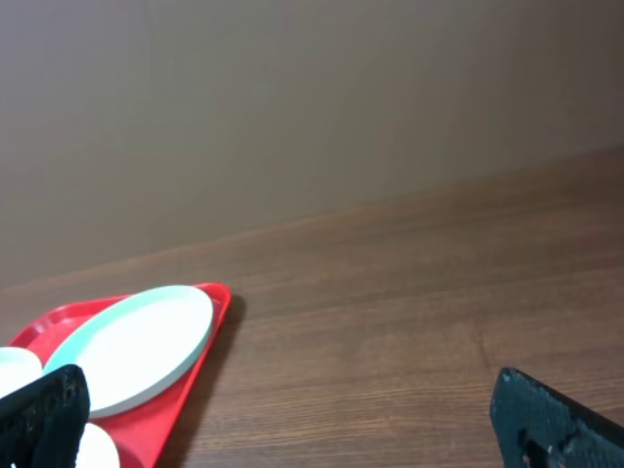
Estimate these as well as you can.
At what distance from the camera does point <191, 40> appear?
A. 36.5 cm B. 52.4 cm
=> B
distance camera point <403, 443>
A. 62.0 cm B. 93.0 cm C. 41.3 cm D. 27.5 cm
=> D
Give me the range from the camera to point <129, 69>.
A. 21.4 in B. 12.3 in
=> A
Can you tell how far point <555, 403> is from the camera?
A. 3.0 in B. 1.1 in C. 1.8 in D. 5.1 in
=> A
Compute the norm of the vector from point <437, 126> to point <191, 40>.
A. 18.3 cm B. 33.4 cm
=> B
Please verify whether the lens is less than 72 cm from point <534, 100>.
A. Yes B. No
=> A
